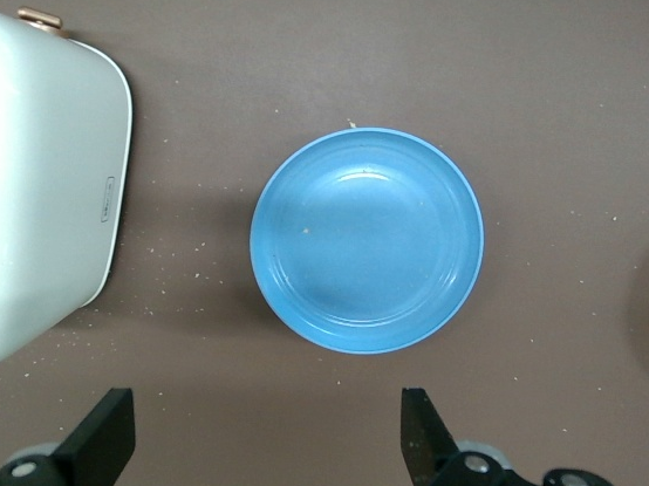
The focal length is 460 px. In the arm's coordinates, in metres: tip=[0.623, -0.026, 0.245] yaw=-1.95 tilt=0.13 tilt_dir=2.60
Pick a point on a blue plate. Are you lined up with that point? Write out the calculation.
Blue plate: at (368, 232)
Spot straight below the gripper: (292, 238)
Offset right in the image ≈ 0.067 m
Offset up in the image ≈ 0.004 m
Image right, in the arm's axes = (cos(yaw), sin(yaw)) = (cos(-1.95), sin(-1.95)) = (-0.370, -0.929)
Image up, in the arm's axes = (-sin(yaw), cos(yaw)) = (0.929, -0.370)
Move = offset right × image right + offset up × image up = 0.067 × (-0.370, -0.929) + 0.004 × (0.929, -0.370) = (-0.021, -0.064) m
New position = tip + move = (0.623, -0.026) + (-0.021, -0.064) = (0.602, -0.090) m
Length of the move = √((-0.021)² + (-0.064)²) = 0.067 m
Lined up (within 0.02 m)? 0.067 ≥ 0.02, so no
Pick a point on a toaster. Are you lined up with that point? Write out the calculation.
Toaster: at (27, 109)
Spot straight below the gripper: (292, 238)
Offset right in the image ≈ -0.138 m
Offset up in the image ≈ 0.109 m
Image right, in the arm's axes = (cos(yaw), sin(yaw)) = (cos(-1.95), sin(-1.95)) = (-0.370, -0.929)
Image up, in the arm's axes = (-sin(yaw), cos(yaw)) = (0.929, -0.370)
Move = offset right × image right + offset up × image up = -0.138 × (-0.370, -0.929) + 0.109 × (0.929, -0.370) = (0.152, 0.088) m
New position = tip + move = (0.623, -0.026) + (0.152, 0.088) = (0.775, 0.062) m
Length of the move = √(0.152² + 0.088²) = 0.176 m
Lined up (within 0.02 m)? 0.176 ≥ 0.02, so no
